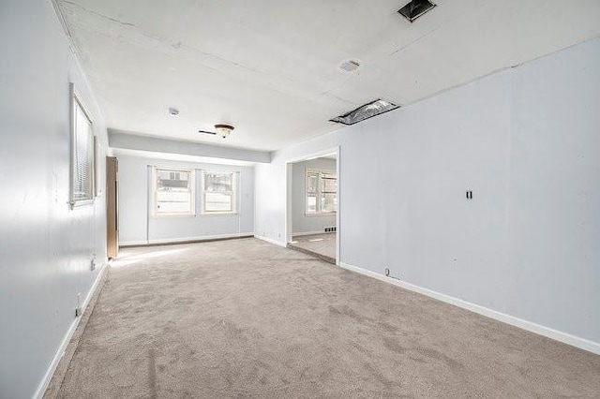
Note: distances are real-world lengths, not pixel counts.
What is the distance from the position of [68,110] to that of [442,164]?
387 centimetres

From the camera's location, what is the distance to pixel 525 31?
1.88 m

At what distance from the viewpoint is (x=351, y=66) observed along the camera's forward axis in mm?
2412

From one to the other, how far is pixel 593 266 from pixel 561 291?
0.32m

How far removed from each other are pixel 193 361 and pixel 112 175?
4320mm

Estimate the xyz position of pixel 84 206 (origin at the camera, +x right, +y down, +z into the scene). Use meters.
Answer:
(-2.31, 0.08, 2.58)

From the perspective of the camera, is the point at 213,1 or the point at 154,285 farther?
the point at 154,285

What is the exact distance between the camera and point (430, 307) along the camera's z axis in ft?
9.04

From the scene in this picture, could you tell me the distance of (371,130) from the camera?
3855mm

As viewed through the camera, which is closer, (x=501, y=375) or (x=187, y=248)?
(x=501, y=375)

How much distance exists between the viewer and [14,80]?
1182 mm

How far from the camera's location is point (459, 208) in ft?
9.18

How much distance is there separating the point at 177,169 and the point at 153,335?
5289mm

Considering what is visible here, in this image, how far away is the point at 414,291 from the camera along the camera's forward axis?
3.21 m

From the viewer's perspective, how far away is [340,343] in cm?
206

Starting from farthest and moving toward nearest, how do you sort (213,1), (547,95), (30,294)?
(547,95) > (213,1) > (30,294)

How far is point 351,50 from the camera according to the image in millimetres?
2129

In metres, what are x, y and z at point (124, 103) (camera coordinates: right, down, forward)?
(-2.47, -1.35, 3.38)

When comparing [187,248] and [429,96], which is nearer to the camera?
[429,96]

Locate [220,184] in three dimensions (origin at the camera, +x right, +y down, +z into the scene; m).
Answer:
(-2.40, -0.44, 7.28)

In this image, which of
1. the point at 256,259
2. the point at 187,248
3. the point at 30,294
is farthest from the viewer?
the point at 187,248

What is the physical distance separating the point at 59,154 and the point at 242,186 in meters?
5.72

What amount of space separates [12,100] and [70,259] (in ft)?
4.90
